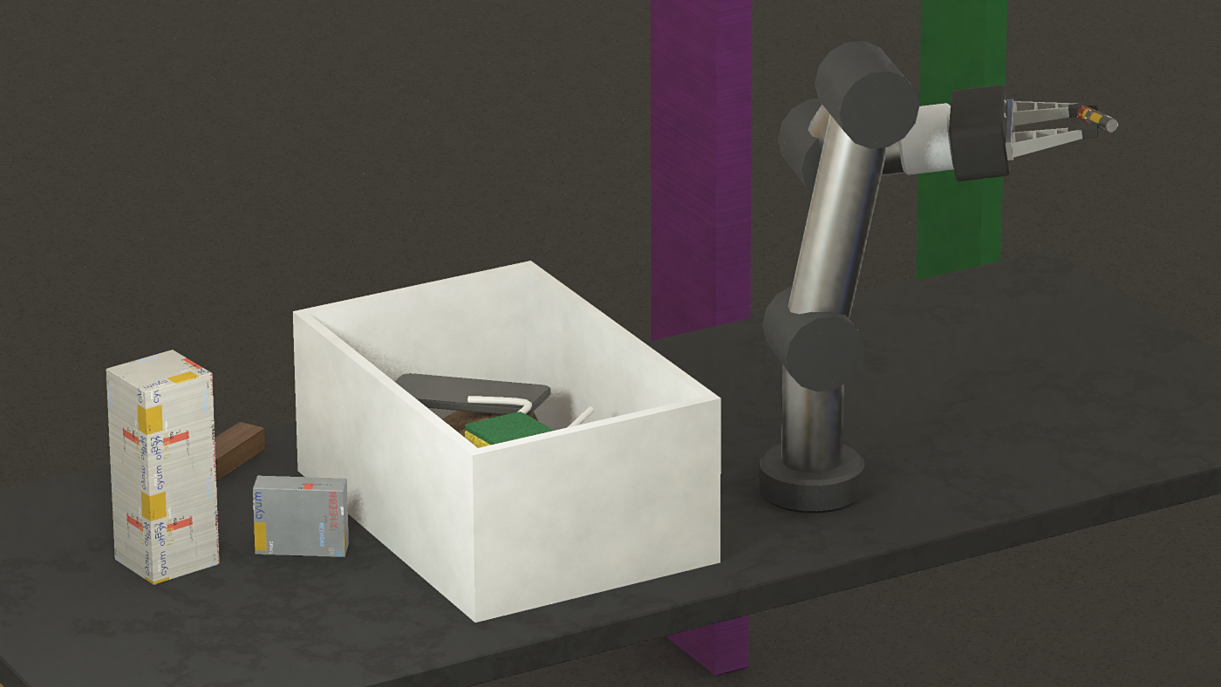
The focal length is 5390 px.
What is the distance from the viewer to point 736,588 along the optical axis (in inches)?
198.22

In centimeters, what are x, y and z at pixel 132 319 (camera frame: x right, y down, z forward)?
(-69.6, -3.5, 783.7)

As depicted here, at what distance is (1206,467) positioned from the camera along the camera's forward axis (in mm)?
5275

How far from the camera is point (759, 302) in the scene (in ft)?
25.855

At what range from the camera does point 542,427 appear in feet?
16.657

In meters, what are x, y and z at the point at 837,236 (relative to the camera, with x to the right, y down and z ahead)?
(0.215, -0.101, 5.095)

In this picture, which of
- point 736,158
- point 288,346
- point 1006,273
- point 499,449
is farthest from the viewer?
point 288,346

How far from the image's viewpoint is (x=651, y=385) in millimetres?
5117

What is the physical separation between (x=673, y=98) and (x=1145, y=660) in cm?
95.6

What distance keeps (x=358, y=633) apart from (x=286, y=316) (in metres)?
2.914

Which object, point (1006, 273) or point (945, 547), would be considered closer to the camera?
point (945, 547)

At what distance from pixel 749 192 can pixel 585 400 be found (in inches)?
52.30

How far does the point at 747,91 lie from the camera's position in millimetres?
6489

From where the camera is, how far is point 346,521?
5106 millimetres

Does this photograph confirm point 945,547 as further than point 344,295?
No

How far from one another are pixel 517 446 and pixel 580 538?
0.126m

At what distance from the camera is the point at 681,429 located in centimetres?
500.9
